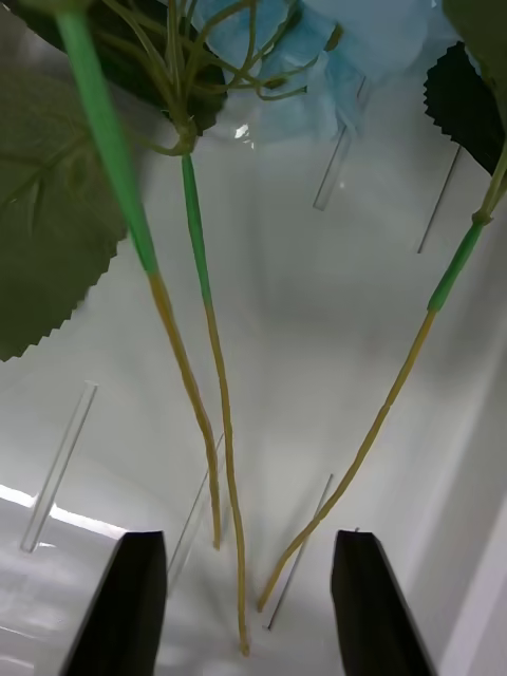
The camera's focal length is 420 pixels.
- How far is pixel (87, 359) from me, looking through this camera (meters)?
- 0.172 m
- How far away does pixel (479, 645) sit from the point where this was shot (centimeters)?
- 19.5 cm
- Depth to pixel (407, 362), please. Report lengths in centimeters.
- 18.2 cm
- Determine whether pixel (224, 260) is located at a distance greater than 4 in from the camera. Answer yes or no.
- yes
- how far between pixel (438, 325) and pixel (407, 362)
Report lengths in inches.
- 0.9 in
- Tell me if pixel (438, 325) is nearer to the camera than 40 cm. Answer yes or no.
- yes
